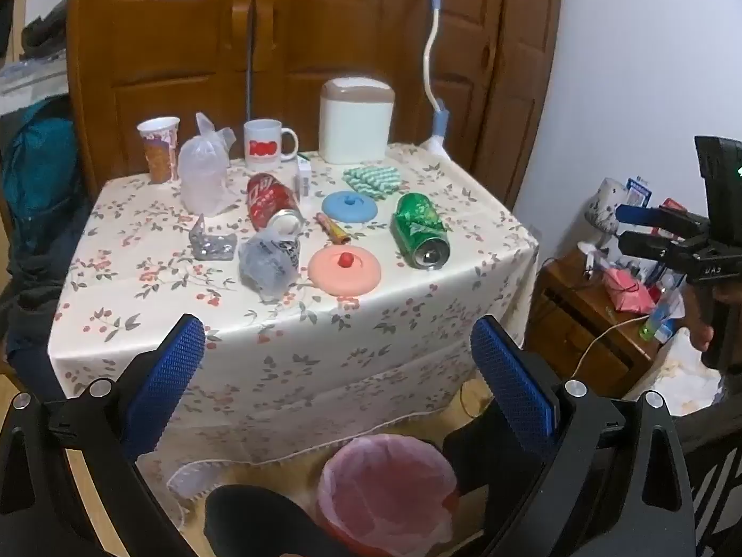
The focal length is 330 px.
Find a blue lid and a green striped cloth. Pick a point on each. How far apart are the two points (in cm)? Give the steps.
Blue lid: at (349, 204), depth ≈ 55.6 cm
Green striped cloth: at (373, 178), depth ≈ 61.1 cm
Offset across the image ≈ 7.3 cm
Depth offset = 61.1 - 55.6 = 5.5 cm
Distance = sqrt(offset across the image^2 + depth offset^2) = sqrt(7.3^2 + 5.5^2) = 9.1 cm
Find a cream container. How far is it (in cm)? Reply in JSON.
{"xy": [355, 119], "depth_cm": 66.6}
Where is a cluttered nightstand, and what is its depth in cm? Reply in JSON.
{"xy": [602, 304], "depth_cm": 75.5}
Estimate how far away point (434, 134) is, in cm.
75.9
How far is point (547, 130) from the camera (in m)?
1.136
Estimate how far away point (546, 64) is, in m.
0.986
